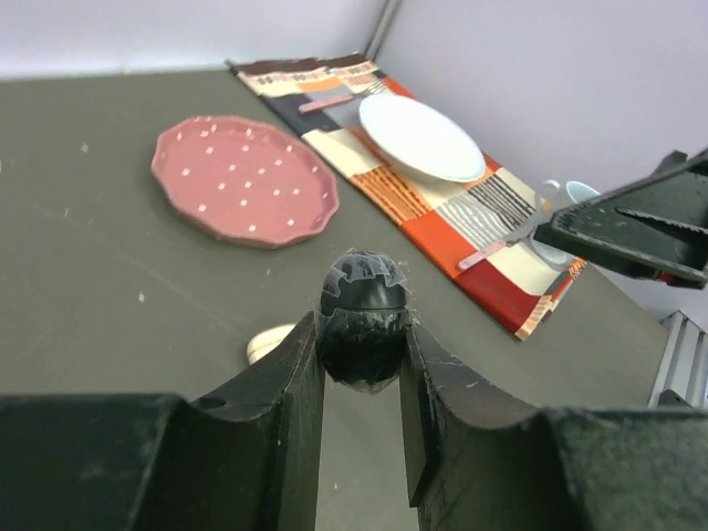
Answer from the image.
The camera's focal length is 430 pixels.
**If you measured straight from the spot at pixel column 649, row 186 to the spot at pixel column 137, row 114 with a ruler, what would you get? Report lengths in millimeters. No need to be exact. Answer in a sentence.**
They're about 497 mm apart.

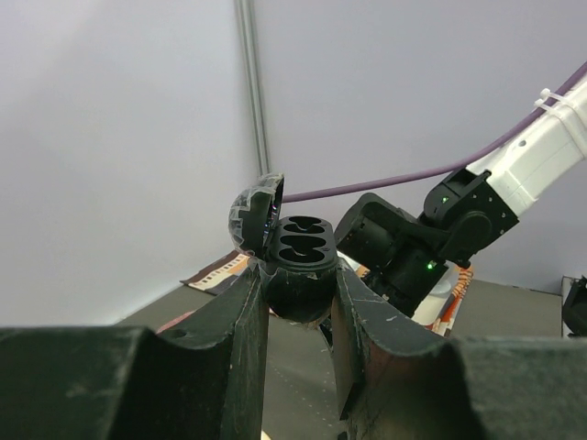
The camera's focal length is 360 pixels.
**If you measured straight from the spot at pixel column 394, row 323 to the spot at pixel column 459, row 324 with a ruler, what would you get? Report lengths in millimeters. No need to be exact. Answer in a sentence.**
They're about 596 mm apart.

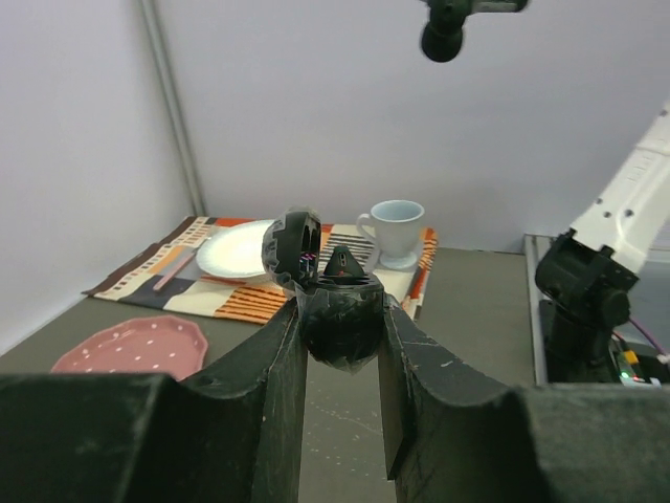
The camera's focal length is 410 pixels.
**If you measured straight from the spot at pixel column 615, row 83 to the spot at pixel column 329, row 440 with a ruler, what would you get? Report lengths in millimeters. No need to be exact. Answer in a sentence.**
They're about 657 mm apart.

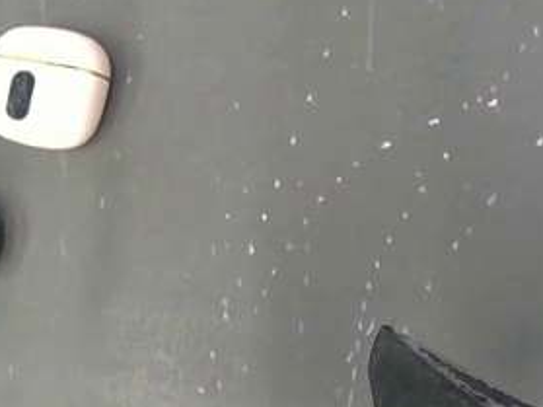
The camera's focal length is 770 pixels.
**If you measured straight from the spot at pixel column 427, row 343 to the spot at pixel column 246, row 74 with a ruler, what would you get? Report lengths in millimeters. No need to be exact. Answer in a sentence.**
They're about 109 mm apart.

